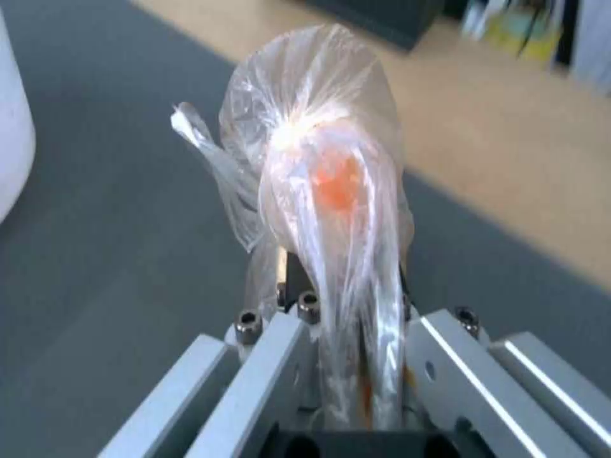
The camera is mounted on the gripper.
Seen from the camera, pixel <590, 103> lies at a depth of 315 mm.
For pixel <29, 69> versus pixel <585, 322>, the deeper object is pixel <29, 69>.
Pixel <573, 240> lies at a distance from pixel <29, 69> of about 407 mm.
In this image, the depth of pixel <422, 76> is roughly 305 mm.
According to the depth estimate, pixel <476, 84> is 309 mm from the camera.
